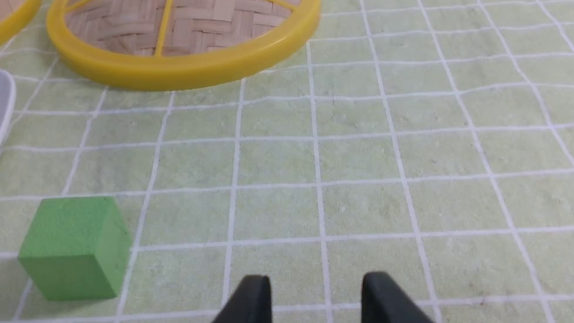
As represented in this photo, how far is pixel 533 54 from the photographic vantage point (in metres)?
0.393

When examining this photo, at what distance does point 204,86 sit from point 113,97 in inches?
2.51

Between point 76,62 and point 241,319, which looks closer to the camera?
point 241,319

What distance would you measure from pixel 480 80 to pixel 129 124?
0.791ft

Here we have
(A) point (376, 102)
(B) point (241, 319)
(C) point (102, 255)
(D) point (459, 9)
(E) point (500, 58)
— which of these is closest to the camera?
(B) point (241, 319)

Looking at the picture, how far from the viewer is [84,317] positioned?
24.8cm

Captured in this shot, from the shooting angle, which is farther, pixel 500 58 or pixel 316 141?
pixel 500 58

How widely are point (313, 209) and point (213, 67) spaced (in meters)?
0.141

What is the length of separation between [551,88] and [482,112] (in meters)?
0.056

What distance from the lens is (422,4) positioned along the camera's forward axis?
1.504 ft

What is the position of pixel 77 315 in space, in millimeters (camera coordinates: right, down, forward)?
(-98, 72, 249)

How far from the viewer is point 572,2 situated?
0.447 metres

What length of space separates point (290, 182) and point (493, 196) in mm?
112

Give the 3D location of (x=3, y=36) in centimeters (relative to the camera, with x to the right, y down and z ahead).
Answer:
(-22.9, -10.1, 44.0)

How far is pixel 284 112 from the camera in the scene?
35.7cm

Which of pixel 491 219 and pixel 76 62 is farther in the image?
pixel 76 62

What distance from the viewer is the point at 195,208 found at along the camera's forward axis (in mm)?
296

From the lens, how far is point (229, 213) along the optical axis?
11.48 inches

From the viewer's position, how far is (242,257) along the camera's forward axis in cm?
26.9

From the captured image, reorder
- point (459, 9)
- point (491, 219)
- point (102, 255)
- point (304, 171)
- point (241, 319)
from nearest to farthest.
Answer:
point (241, 319) → point (102, 255) → point (491, 219) → point (304, 171) → point (459, 9)

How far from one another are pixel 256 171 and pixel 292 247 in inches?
2.44

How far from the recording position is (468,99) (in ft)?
1.172

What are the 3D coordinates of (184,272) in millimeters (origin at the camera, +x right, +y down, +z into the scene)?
(-51, 55, 264)
